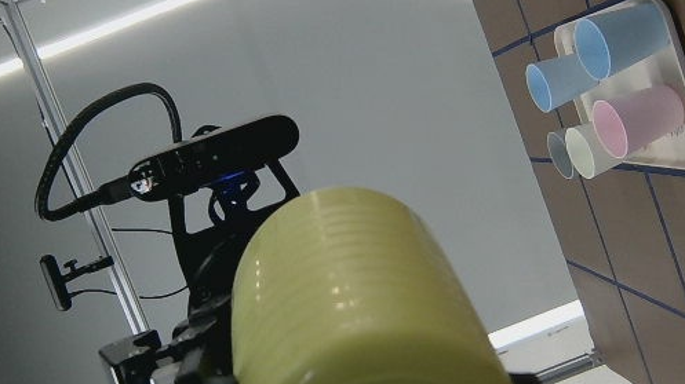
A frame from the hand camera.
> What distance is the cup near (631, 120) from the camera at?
Around 76.2 cm
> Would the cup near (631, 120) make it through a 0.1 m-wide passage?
Yes
